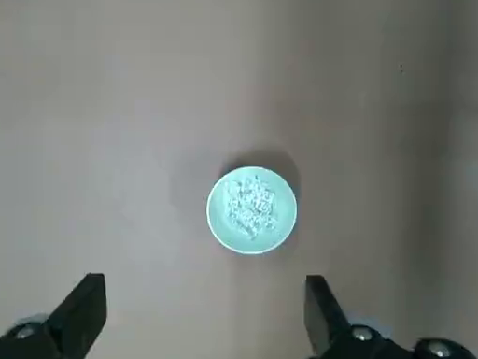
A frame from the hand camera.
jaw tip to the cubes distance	42.4 cm.
